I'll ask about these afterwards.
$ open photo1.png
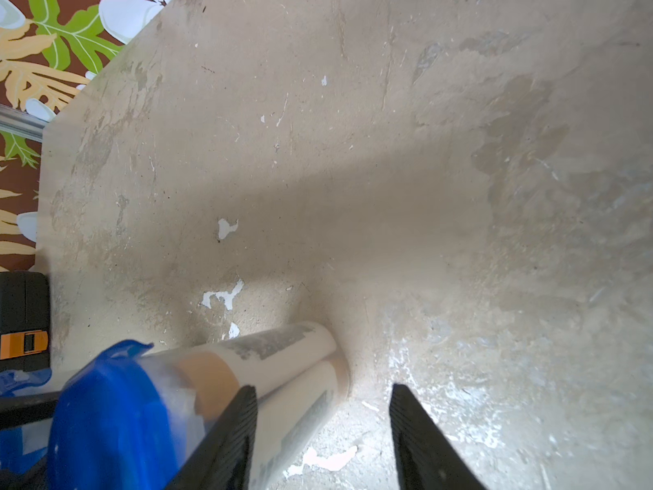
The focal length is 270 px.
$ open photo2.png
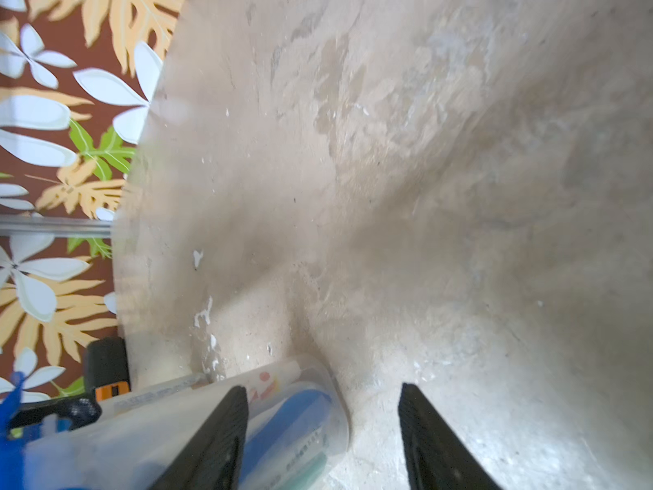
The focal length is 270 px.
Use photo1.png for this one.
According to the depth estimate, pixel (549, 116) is 164 millimetres from the camera.
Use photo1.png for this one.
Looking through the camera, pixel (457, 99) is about 189 millimetres away.
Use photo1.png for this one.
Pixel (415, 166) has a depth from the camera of 198 millimetres.
